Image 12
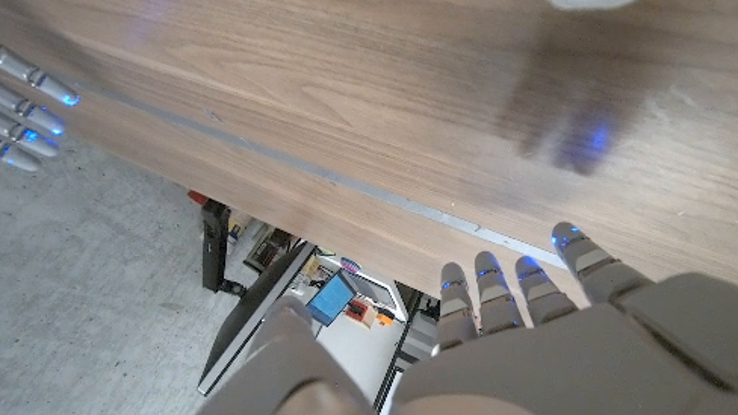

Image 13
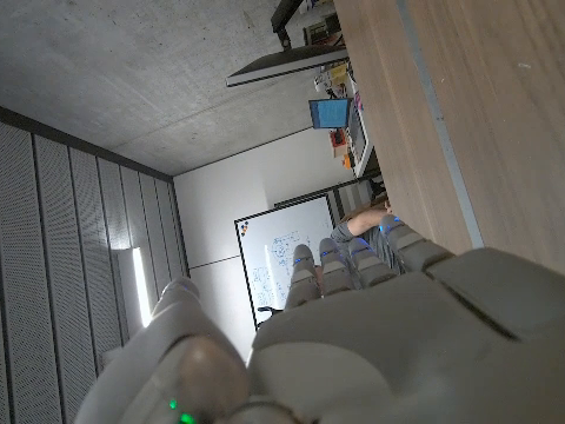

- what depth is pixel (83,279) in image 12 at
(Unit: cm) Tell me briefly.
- The camera is 95.6 cm from pixel (83,279) in image 12.
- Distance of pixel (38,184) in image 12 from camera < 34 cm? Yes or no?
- No.
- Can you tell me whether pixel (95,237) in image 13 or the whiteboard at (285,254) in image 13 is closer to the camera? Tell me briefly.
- Pixel (95,237) in image 13.
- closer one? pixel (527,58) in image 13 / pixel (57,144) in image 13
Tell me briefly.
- It looks like pixel (527,58) in image 13 is nearer.
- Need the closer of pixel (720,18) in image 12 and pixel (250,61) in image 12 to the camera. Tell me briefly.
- I'd say pixel (720,18) in image 12.
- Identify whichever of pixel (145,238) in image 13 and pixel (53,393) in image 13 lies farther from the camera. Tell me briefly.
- It's pixel (145,238) in image 13.
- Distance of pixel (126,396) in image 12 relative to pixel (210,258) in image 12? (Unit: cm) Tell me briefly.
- Just about 61.3 cm.
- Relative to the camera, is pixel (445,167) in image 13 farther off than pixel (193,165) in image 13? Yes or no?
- No.
